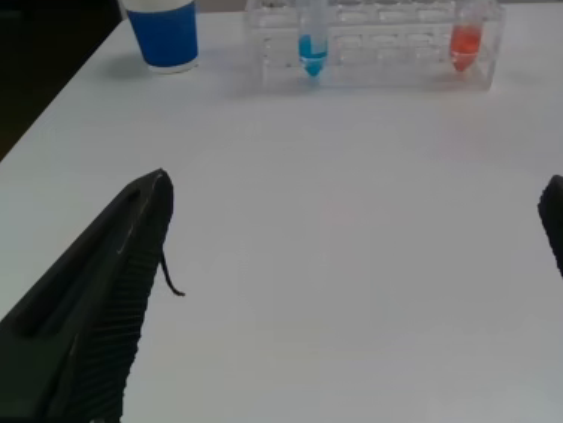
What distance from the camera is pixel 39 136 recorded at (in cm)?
44.5

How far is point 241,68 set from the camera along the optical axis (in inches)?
20.74

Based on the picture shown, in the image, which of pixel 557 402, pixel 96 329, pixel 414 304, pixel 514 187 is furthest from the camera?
pixel 514 187

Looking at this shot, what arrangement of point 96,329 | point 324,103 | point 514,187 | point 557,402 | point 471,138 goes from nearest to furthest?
point 96,329 → point 557,402 → point 514,187 → point 471,138 → point 324,103

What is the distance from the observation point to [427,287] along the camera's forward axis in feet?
0.928

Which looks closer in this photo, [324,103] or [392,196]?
[392,196]

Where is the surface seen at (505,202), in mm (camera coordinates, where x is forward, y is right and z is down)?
(336, 161, -6)

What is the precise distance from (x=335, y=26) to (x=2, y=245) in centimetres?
32.5

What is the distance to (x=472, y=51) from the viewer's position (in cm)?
44.4

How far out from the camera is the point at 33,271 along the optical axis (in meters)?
0.319

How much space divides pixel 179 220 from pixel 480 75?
0.321 metres

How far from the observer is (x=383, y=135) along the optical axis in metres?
0.411

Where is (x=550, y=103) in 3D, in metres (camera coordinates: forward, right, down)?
(0.434, 0.252, -0.101)

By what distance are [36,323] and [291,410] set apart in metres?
0.184

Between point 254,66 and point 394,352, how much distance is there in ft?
1.073

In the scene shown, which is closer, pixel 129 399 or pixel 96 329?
pixel 96 329

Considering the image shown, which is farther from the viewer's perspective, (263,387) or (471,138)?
(471,138)

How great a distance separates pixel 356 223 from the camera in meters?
0.330

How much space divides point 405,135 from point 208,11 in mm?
1052

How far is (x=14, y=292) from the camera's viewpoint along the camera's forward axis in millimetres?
306

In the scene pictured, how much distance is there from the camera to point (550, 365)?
0.783 ft

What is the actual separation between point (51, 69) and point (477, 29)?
96.82 inches

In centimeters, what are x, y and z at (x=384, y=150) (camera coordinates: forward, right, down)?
(39.3, 8.5, -5.0)
